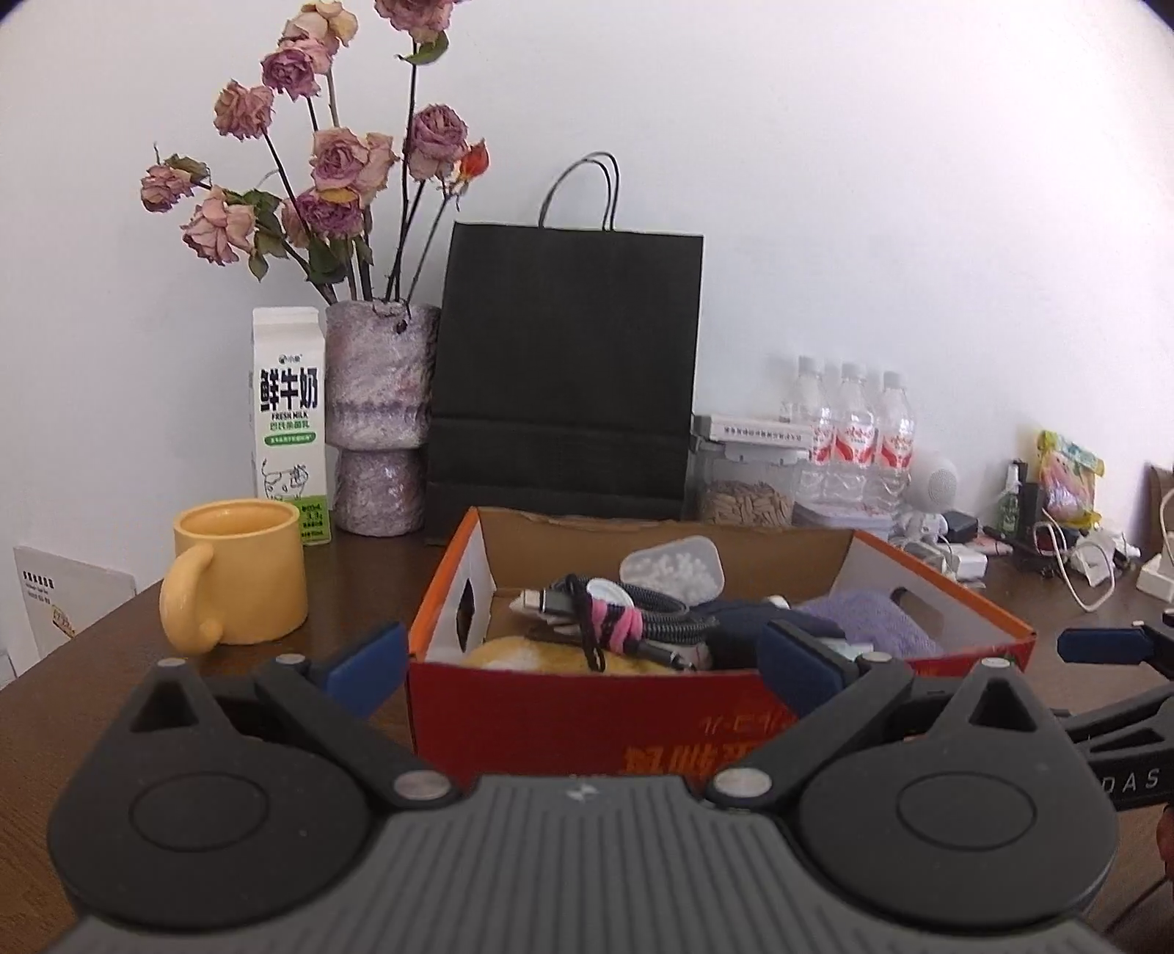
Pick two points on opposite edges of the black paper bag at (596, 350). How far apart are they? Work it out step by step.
Real span ≈ 25.1 cm
Opposite edges: (439, 339), (695, 358)
Span in pixels = √((695 − 439)² + (358 − 339)²) = 257 px
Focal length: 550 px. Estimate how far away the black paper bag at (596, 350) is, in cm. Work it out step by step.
Depth = focal length × real span ÷ span in pixels = 550 × 25.1 ÷ 257 = 53.7 cm
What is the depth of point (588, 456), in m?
0.536
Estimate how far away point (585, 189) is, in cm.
57.8
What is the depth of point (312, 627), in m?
0.345
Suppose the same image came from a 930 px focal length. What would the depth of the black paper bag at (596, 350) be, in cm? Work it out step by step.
Depth = focal length × real span ÷ span in pixels = 930 × 25.1 ÷ 257 = 90.8 cm
